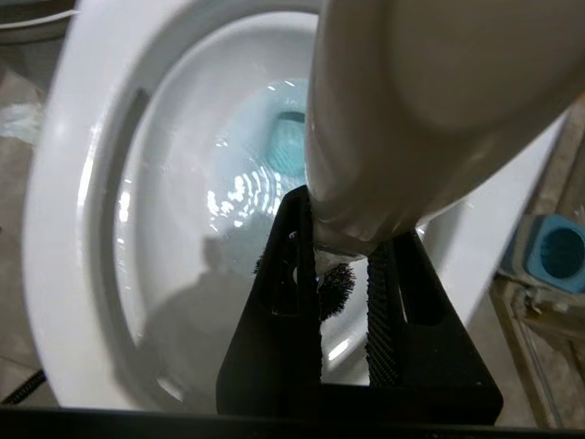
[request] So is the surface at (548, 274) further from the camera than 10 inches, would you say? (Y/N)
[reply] Y
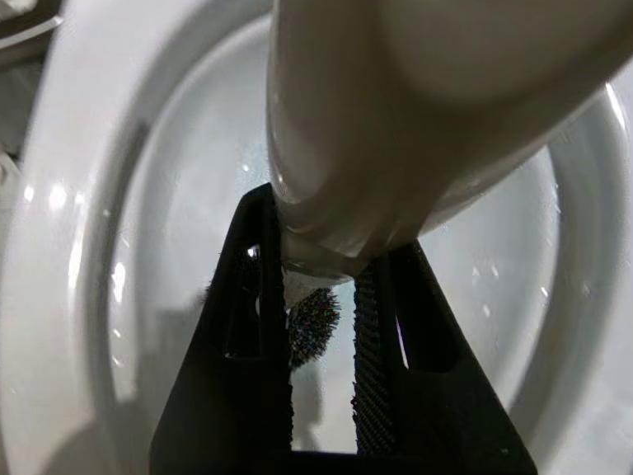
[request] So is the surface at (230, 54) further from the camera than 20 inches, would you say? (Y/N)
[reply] N
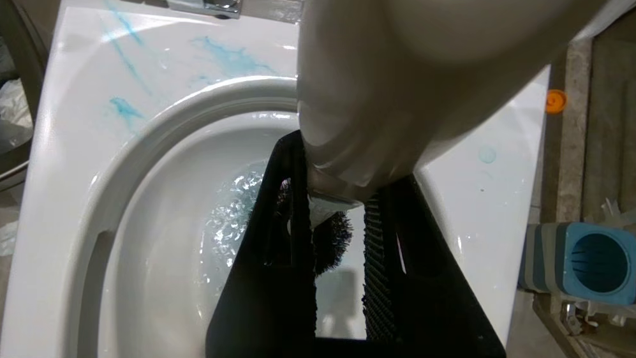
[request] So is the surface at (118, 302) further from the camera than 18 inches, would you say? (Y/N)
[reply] N
